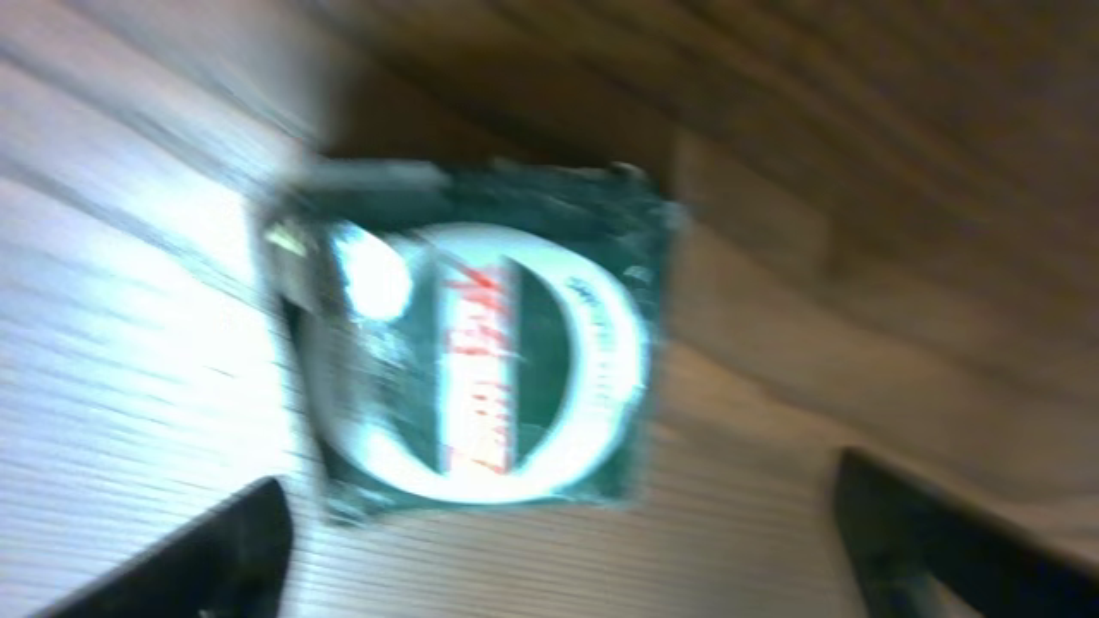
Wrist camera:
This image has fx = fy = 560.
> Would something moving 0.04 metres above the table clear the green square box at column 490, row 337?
Yep.
